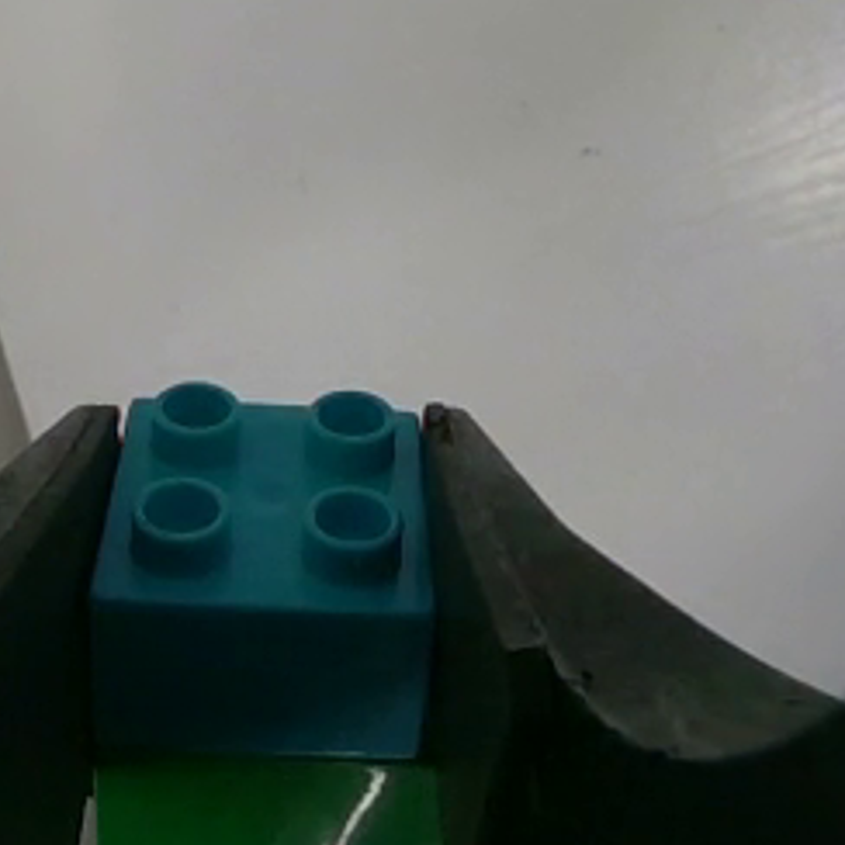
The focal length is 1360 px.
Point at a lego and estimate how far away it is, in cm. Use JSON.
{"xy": [264, 555], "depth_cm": 13.0}
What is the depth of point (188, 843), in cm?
13.8
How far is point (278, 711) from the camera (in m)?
0.13
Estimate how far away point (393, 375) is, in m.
0.53
